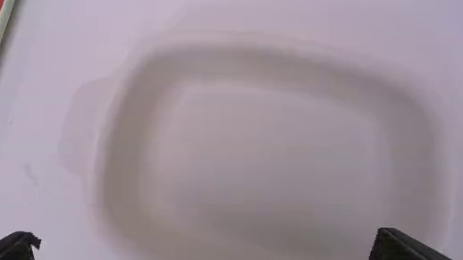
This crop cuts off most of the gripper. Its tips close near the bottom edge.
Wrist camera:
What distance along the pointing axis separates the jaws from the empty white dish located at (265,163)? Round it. about 12 cm
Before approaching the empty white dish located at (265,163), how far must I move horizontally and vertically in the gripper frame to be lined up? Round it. 4 cm to the right and 5 cm down
